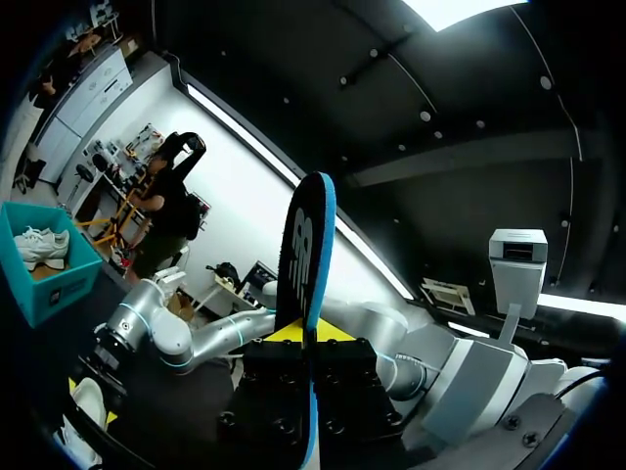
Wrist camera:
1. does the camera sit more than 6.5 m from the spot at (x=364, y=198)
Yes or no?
no
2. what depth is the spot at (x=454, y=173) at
about 1.96 m
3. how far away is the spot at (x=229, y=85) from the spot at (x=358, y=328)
about 3.49 m
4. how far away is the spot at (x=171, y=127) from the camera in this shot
about 2.37 m
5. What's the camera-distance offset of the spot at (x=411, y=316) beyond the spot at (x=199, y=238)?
about 1.67 m
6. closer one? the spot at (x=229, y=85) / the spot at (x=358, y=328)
the spot at (x=358, y=328)
